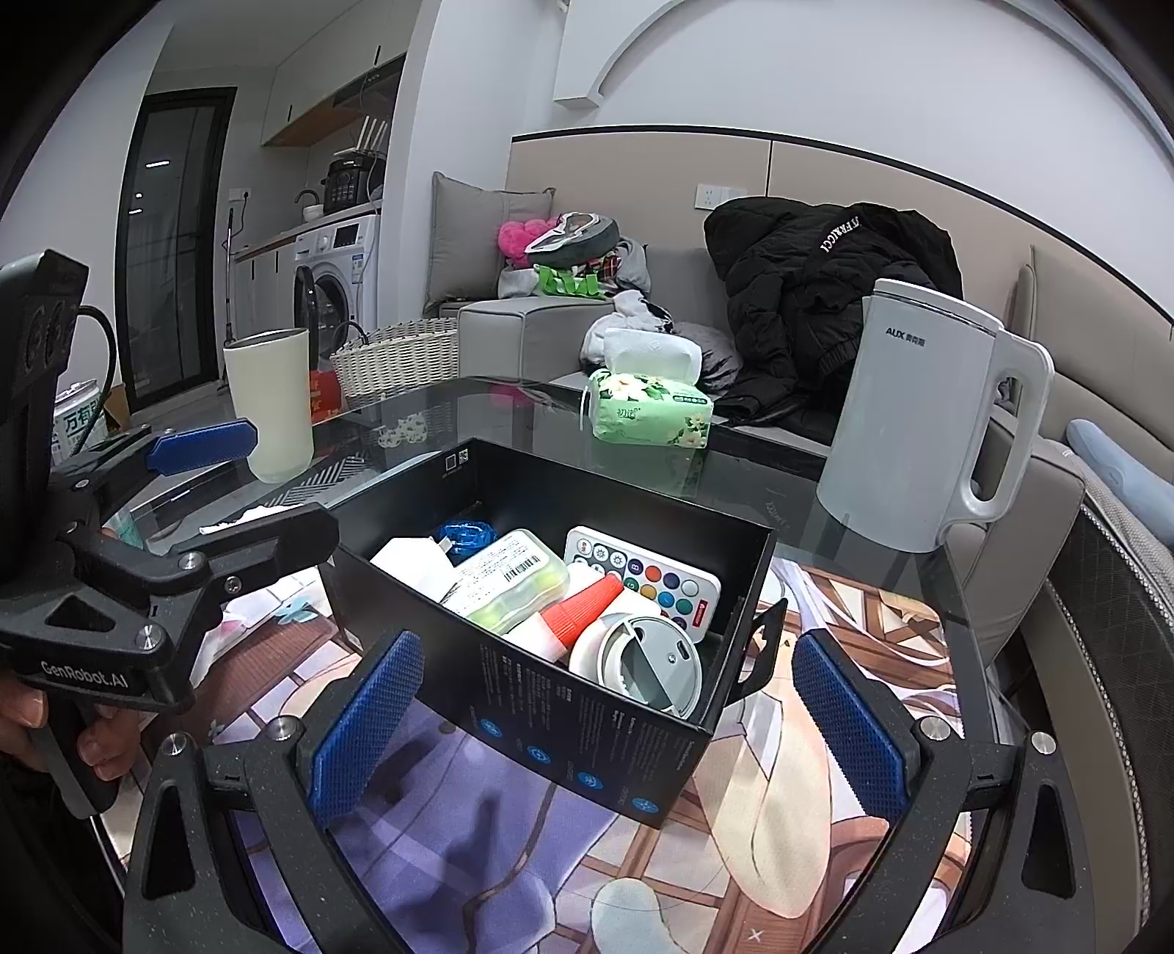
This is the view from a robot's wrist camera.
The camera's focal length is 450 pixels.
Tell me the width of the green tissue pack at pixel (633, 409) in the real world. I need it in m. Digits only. 0.074
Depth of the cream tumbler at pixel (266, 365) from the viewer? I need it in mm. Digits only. 278
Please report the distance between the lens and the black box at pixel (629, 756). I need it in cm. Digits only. 12.1
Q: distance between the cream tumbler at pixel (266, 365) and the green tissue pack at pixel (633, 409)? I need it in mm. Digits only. 348
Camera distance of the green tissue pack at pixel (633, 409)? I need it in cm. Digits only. 44.2
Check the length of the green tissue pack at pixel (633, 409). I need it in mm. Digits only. 127
